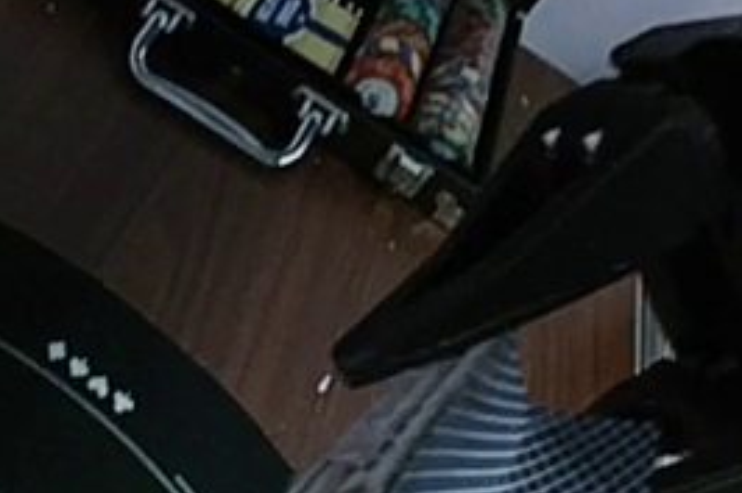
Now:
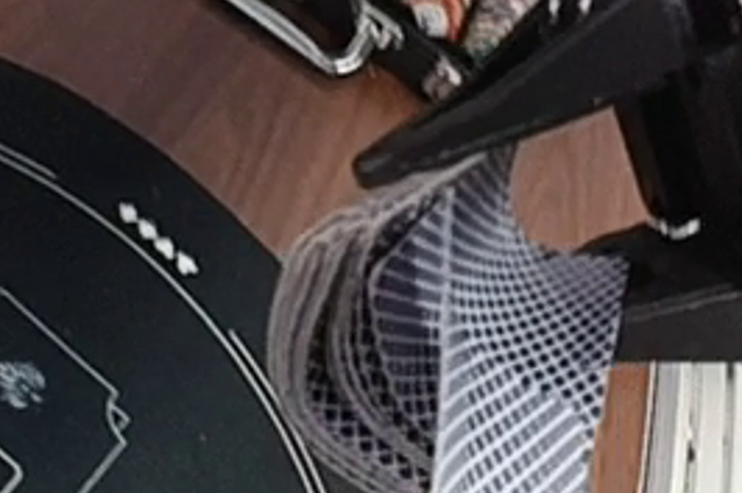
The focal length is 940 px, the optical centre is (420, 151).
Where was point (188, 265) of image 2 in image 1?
[124, 404]
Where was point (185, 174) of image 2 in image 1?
[117, 298]
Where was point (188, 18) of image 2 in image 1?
[114, 116]
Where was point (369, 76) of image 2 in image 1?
[314, 164]
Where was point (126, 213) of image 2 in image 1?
[55, 350]
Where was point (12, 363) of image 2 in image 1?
out of view
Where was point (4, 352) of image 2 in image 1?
out of view
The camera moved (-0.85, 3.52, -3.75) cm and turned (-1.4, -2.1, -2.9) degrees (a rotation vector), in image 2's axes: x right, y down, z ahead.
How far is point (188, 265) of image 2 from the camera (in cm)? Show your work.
Match in image 1: (124, 404)
Lens distortion: too large to triangulate
Depth: about 38.5 cm
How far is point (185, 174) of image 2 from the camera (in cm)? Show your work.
Match in image 1: (117, 298)
Lens distortion: too large to triangulate
Depth: about 41.3 cm
